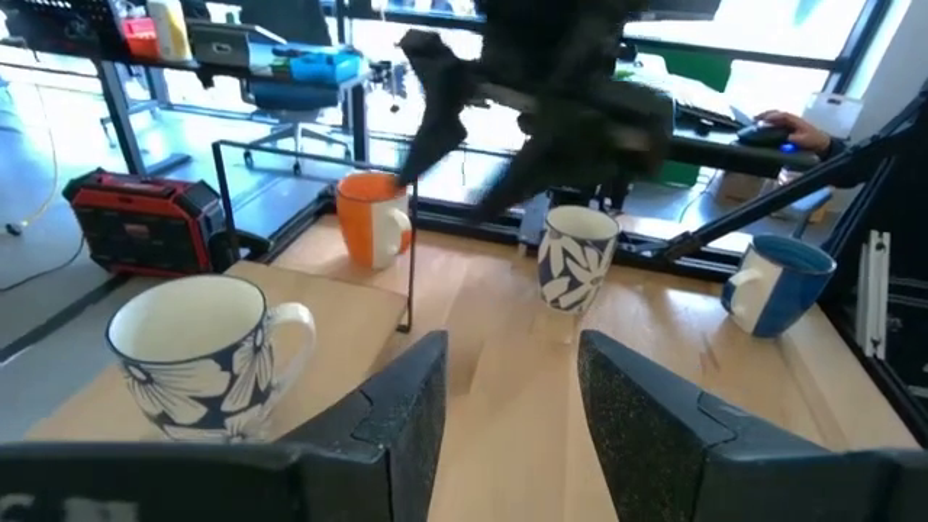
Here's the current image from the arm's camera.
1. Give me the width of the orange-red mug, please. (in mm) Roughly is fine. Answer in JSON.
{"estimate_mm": 85}
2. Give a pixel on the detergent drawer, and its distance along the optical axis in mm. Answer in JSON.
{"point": null, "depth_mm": null}
